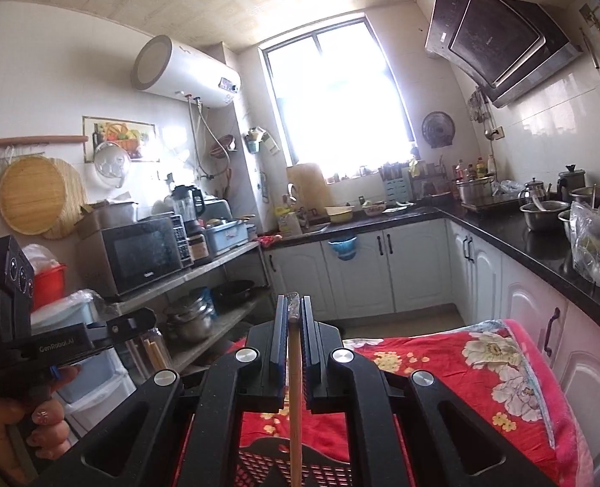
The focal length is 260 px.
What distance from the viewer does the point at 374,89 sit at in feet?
6.42

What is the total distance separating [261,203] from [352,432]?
2.20 m

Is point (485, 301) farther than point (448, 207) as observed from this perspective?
No

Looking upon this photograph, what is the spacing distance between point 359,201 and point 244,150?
1.04 meters

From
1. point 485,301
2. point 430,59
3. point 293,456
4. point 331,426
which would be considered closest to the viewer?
point 293,456

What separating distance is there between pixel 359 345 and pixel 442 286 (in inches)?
47.47

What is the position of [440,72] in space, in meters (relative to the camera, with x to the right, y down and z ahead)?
(1.221, -1.459, 1.636)

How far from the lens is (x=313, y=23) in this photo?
1.88 m

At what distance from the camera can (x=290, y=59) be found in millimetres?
2163

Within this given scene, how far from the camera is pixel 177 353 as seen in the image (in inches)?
41.94

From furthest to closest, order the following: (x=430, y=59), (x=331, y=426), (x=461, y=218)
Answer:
(x=430, y=59) > (x=461, y=218) > (x=331, y=426)

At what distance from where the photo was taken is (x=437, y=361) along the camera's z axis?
1.506 feet

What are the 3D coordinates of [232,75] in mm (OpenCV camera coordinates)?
(-539, -1371, 1750)

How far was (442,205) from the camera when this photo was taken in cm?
163.3

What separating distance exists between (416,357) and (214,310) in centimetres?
131.6

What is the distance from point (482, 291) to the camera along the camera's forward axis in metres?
0.92

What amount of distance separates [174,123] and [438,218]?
1.95 m

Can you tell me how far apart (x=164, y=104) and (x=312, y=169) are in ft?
4.46

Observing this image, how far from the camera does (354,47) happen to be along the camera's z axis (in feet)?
6.35

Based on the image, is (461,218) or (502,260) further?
(461,218)

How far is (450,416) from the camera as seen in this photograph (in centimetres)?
5.2

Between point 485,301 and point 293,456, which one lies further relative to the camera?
point 485,301

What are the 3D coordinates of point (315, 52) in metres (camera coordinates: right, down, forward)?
(0.171, -1.888, 2.067)
